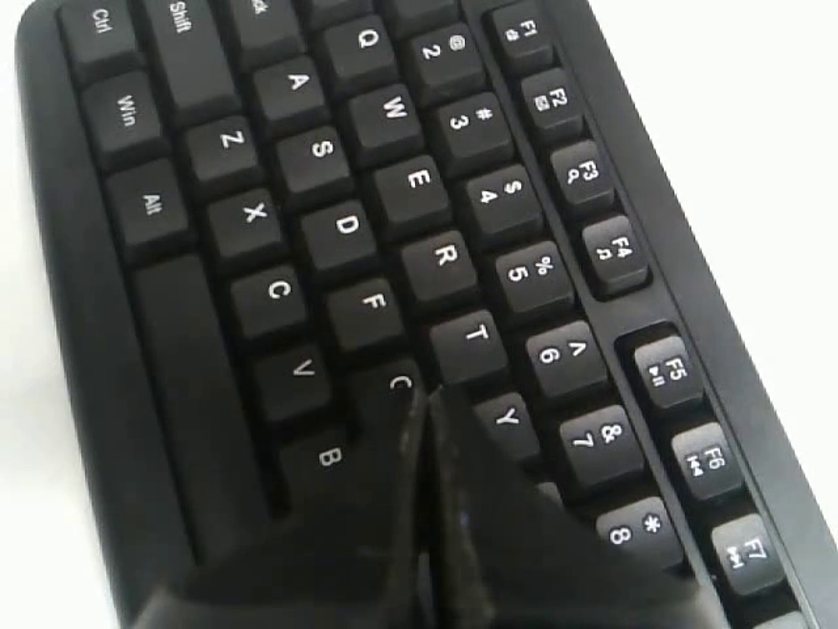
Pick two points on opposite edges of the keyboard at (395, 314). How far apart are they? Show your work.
Physical span ≈ 15.0 cm
Edges: (55, 314), (727, 314)
Apparent span = 727 − 55 = 672 px
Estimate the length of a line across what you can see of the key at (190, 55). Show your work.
Physical span ≈ 1.5 cm
Edges: (159, 65), (221, 46)
Apparent span = √((221 − 159)² + (65 − 46)²) = 65 px
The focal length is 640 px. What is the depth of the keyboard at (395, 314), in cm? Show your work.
Distance = focal length × physical span ÷ apparent span = 640 × 15.0 ÷ 672 = 14.3 cm
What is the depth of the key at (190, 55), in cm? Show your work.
Distance = focal length × physical span ÷ apparent span = 640 × 1.5 ÷ 65 = 14.8 cm
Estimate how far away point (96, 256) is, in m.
0.148
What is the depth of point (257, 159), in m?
0.149
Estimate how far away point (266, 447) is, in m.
0.137
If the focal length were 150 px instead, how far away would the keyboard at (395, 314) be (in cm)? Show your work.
Distance = focal length × physical span ÷ apparent span = 150 × 15.0 ÷ 672 = 3.3 cm
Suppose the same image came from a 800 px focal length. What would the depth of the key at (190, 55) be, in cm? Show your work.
Distance = focal length × physical span ÷ apparent span = 800 × 1.5 ÷ 65 = 18.5 cm
